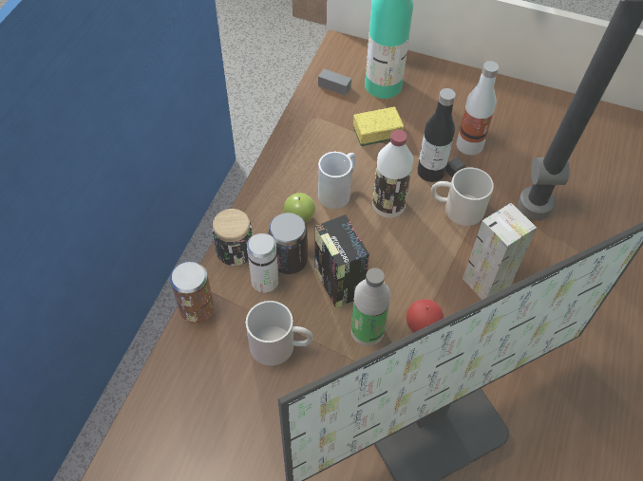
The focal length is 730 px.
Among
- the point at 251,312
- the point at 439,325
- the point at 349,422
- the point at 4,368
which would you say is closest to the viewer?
the point at 439,325

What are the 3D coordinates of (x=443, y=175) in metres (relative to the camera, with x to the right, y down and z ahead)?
(0.261, -0.141, 1.571)

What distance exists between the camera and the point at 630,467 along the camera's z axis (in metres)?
1.234

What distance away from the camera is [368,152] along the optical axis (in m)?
1.620

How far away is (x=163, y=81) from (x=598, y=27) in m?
1.003

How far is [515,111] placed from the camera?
1696 mm

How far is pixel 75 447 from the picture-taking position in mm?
1897

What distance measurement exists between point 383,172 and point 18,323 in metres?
0.798

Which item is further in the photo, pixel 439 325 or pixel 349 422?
pixel 349 422

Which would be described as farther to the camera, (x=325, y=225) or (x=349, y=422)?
(x=325, y=225)

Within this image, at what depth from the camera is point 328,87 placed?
1.723 metres

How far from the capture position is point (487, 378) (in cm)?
117.7

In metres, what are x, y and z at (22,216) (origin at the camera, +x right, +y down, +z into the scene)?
(-0.567, -0.045, 1.391)

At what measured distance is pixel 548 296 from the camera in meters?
0.998

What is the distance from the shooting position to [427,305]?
4.372 ft

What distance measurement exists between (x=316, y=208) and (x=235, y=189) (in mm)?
895

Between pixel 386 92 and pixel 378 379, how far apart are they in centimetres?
93.8
